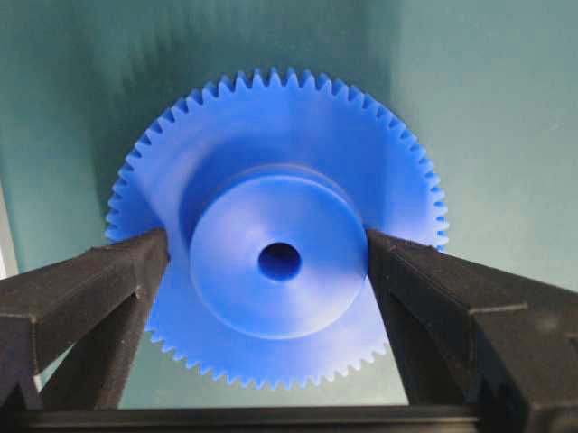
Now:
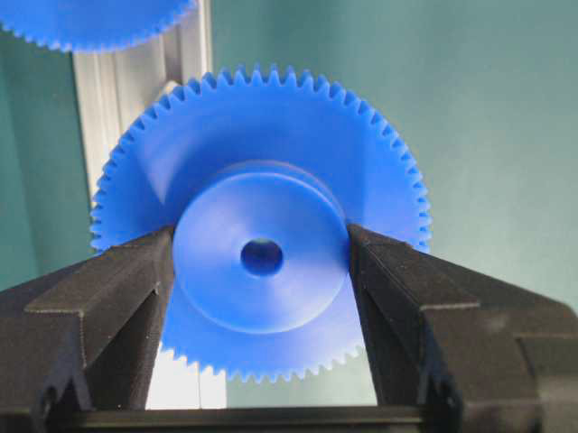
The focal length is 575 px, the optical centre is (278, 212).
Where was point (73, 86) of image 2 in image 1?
out of view
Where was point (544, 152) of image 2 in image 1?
[556, 158]
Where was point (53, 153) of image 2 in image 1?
out of view
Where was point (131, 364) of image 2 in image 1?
on the gripper
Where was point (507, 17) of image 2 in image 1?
out of view
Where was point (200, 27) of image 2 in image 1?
out of view
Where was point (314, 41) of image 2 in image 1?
out of view
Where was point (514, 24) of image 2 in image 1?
out of view
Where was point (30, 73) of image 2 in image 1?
out of view
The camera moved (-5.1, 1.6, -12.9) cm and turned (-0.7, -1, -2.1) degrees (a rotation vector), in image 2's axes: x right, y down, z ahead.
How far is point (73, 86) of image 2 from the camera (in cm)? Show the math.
Same point in image 1: out of view, so can't triangulate
Depth ≈ 29.5 cm
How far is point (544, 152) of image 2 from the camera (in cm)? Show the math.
Same point in image 1: (556, 158)
Lens distortion: small
Without the rotation = (556, 158) rotated by (0.7, 1, 2.1) degrees = (571, 161)
Disparity in x = 571 − 544 = 27 px
Pixels from centre = 571 − 278 = 293 px
Depth = (focal length × move right − pixels from centre × move ahead) ÷ disparity = (575 × (-5.1) − 293 × (-12.9)) ÷ 27 = (-2932.5 − (-3779.7)) ÷ 27 = 847.2 ÷ 27 = 31.4 cm
